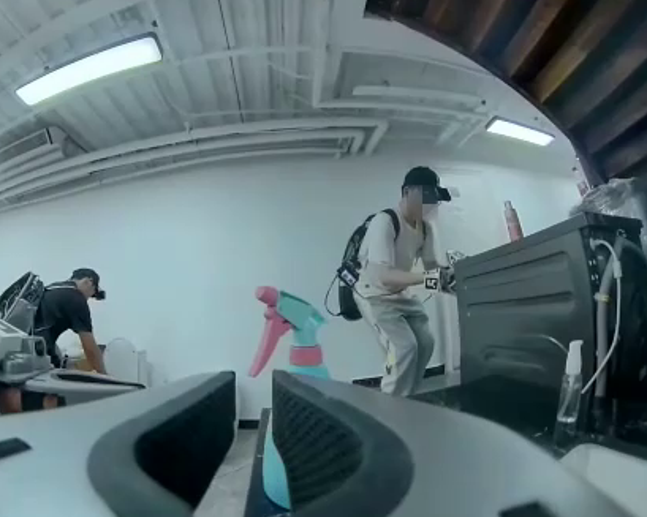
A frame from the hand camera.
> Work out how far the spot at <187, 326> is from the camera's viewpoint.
About 1796mm
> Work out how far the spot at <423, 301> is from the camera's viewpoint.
About 2223mm
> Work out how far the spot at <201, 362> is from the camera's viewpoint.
About 1752mm
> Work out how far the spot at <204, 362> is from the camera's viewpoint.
About 1758mm
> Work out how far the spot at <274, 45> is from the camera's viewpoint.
About 1416mm
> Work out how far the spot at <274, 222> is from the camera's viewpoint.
About 2147mm
